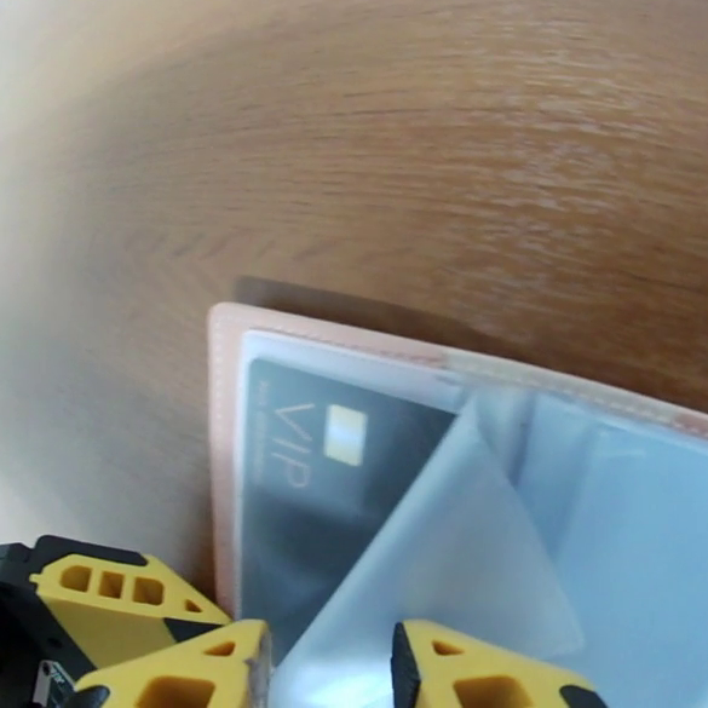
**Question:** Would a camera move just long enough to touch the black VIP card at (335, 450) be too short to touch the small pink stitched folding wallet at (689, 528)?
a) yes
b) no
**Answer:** b

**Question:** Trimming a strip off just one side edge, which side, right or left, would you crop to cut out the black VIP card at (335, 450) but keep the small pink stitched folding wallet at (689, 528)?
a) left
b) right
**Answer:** a

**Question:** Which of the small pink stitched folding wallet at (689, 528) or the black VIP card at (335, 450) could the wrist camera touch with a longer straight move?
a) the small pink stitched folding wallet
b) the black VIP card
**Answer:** b

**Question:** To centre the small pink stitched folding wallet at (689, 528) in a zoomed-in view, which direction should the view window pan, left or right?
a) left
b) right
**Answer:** b

